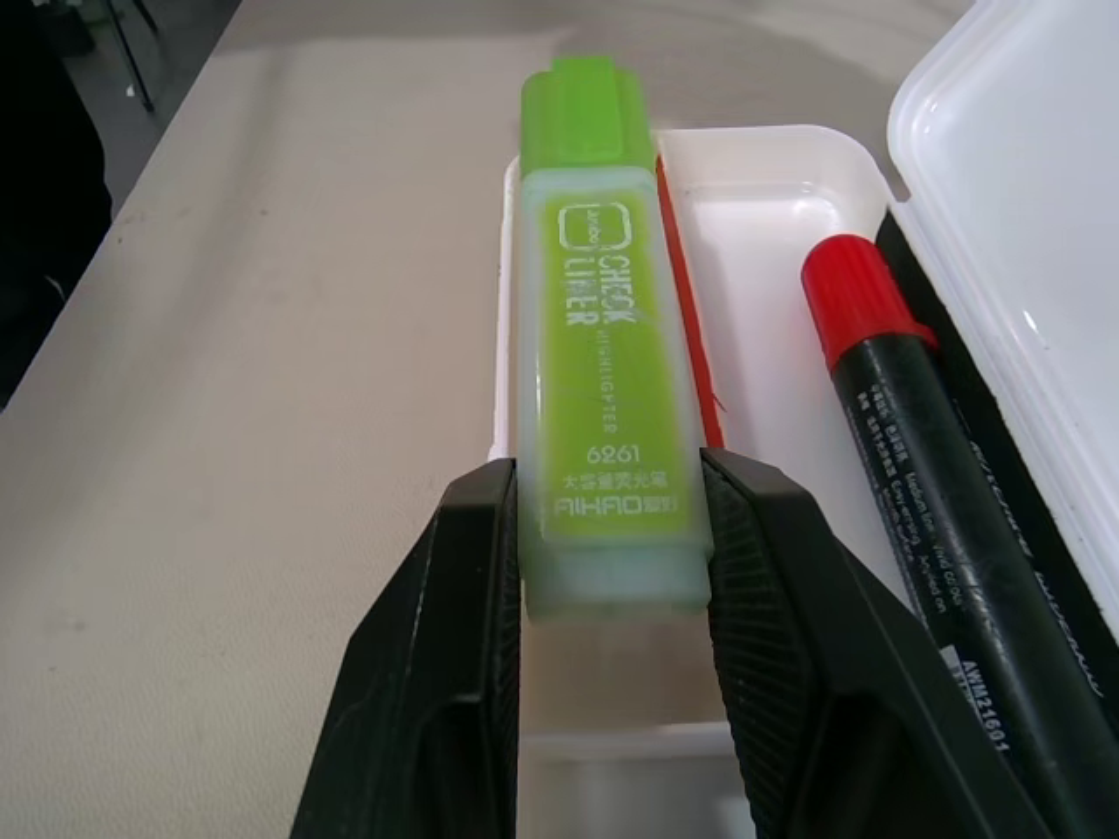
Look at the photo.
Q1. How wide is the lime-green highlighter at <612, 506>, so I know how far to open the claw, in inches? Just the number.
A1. 1.0

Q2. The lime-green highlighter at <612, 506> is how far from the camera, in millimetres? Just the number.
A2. 89

